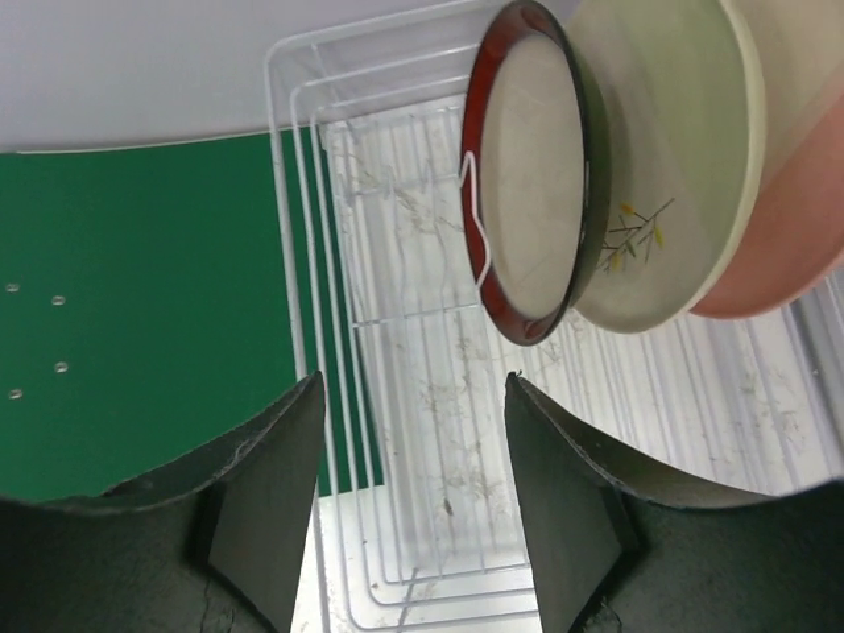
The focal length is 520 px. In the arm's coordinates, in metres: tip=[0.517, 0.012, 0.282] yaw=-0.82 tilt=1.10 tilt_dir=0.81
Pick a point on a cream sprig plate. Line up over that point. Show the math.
Cream sprig plate: pixel (660, 198)
Going straight down, the gripper lands at: (455, 421)
Offset right in the image: about 0.123 m
Offset up in the image: about 0.115 m
Image right, in the arm's axes = (cos(yaw), sin(yaw)) = (cos(-0.82), sin(-0.82)) = (0.682, -0.731)
Image up, in the arm's axes = (-sin(yaw), cos(yaw)) = (0.731, 0.682)
Move = offset right * image right + offset up * image up = 0.123 * (0.682, -0.731) + 0.115 * (0.731, 0.682) = (0.168, -0.011) m
Goal = tip + move = (0.517, 0.012) + (0.168, -0.011) = (0.685, 0.001) m
Distance to move = sqrt(0.168^2 + (-0.011)^2) = 0.168 m
Lined up before moving (within 0.02 m)? 0.168 >= 0.02, so no
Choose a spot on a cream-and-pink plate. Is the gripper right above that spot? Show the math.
Cream-and-pink plate: pixel (791, 224)
Going straight down, the gripper lands at: (455, 421)
Offset right in the image: about 0.180 m
Offset up in the image: about 0.089 m
Image right, in the arm's axes = (cos(yaw), sin(yaw)) = (cos(-0.82), sin(-0.82)) = (0.682, -0.731)
Image up, in the arm's axes = (-sin(yaw), cos(yaw)) = (0.731, 0.682)
Move = offset right * image right + offset up * image up = 0.180 * (0.682, -0.731) + 0.089 * (0.731, 0.682) = (0.188, -0.071) m
Goal = tip + move = (0.517, 0.012) + (0.188, -0.071) = (0.705, -0.059) m
Distance to move = sqrt(0.188^2 + (-0.071)^2) = 0.201 m
Lined up (within 0.02 m)? 0.201 >= 0.02, so no
